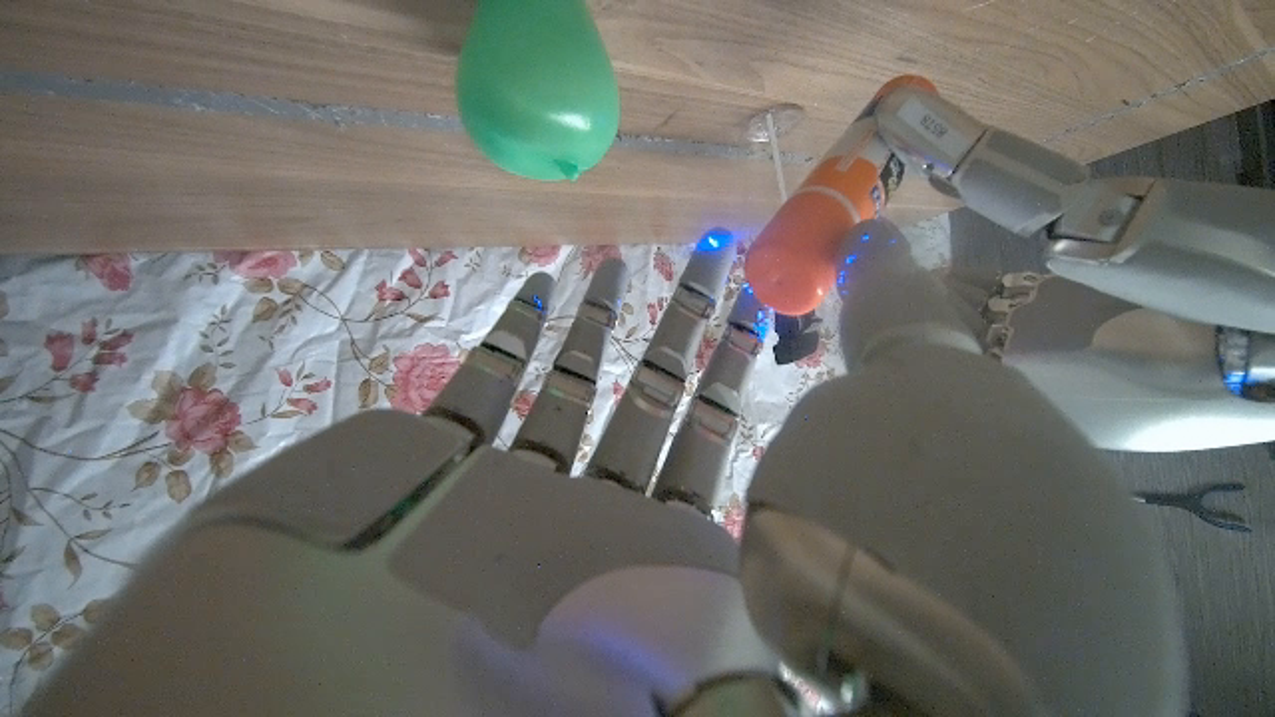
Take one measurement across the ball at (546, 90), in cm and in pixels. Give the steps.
Actual size ≈ 6.7 cm
Edge pixels: (455, 90), (618, 90)
Size in the image = 618 - 455 = 163 px
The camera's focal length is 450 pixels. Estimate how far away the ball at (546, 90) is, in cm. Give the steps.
Depth = focal length · actual size / size in the image = 450 · 6.7 / 163 = 18.5 cm
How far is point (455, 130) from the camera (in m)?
0.294
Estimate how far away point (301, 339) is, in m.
0.456
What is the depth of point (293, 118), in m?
0.255
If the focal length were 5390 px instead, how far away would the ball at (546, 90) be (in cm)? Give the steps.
Depth = focal length · actual size / size in the image = 5390 · 6.7 / 163 = 221.6 cm
